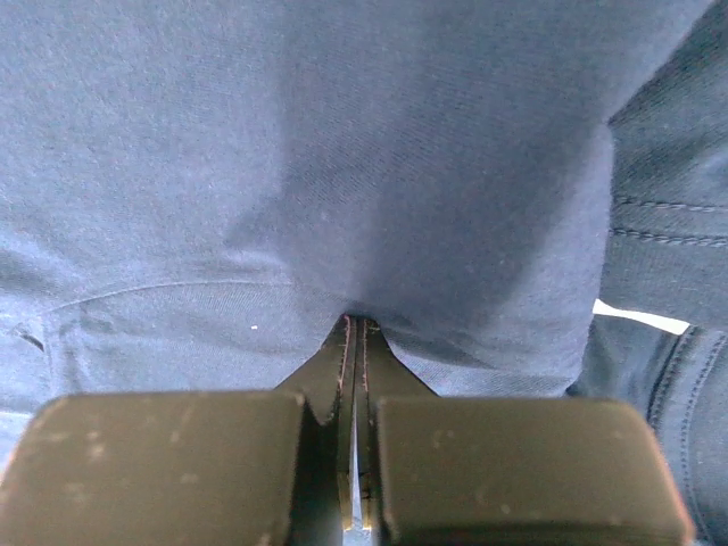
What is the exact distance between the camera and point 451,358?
13.6cm

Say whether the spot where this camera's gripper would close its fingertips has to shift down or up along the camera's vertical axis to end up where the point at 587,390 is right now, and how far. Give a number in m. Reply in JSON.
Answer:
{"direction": "down", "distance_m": 0.024}

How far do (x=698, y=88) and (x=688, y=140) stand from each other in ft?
0.034

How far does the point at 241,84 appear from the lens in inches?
3.87

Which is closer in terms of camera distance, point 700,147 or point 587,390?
point 700,147

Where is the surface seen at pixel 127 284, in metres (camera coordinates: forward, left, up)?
(0.134, 0.072, -0.004)

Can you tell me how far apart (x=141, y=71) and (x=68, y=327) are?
3.95 inches

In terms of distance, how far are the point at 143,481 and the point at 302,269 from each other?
9.8 cm

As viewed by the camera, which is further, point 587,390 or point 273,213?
point 587,390

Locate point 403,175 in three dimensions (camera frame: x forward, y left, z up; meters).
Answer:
(0.106, -0.009, 0.023)

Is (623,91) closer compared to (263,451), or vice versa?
(263,451)

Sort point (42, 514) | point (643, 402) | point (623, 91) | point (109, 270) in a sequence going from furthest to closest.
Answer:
point (643, 402) → point (109, 270) → point (623, 91) → point (42, 514)

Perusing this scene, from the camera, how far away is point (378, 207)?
11.2 centimetres

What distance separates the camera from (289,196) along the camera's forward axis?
0.113 meters

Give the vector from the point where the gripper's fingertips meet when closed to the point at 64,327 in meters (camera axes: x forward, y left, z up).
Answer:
(0.004, 0.102, -0.001)

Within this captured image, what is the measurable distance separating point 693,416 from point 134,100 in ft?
0.627

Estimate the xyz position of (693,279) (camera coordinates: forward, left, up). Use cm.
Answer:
(10.4, -7.7, -0.2)

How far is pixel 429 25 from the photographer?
3.33 inches

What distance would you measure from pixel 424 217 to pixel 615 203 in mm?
44

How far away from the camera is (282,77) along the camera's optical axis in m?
0.097

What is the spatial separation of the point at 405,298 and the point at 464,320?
0.058ft

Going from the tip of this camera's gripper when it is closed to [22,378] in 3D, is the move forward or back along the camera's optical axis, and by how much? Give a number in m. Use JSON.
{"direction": "forward", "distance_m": 0.029}

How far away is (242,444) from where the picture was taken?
33 mm

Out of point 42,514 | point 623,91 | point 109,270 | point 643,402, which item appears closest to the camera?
point 42,514

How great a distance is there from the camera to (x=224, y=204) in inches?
4.61

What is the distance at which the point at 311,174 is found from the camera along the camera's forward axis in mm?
110

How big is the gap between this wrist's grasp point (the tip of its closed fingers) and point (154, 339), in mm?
71
